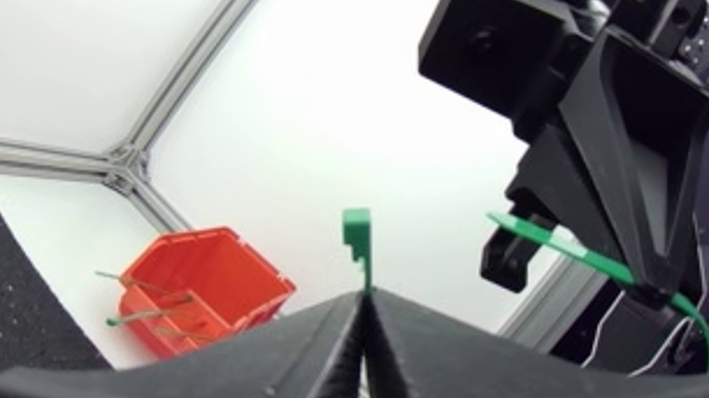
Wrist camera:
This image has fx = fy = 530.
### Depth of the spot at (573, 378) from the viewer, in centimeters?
Around 5.1 centimeters.

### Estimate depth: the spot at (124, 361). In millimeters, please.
Around 541 millimeters.

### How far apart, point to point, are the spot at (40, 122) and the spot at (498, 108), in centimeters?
Around 75.8 centimeters.

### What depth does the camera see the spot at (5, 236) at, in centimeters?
Around 53.4 centimeters.

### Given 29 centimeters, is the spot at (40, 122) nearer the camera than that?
Nope.

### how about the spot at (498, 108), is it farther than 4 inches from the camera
Yep.

